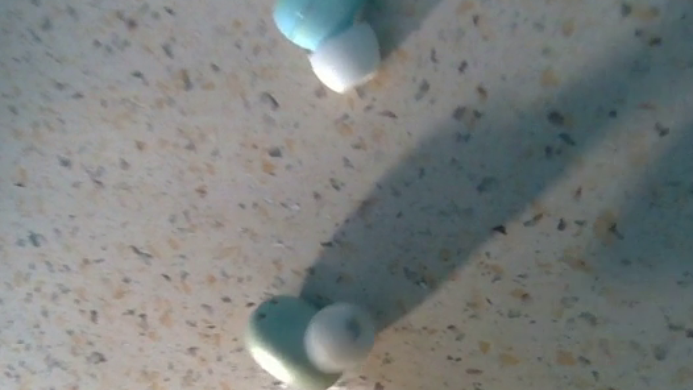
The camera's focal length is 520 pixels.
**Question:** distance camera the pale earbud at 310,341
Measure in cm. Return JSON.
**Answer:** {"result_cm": 9.9}

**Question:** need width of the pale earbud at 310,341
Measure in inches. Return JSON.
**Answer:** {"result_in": 0.5}

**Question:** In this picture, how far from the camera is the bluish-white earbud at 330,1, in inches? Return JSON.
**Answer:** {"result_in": 3.4}

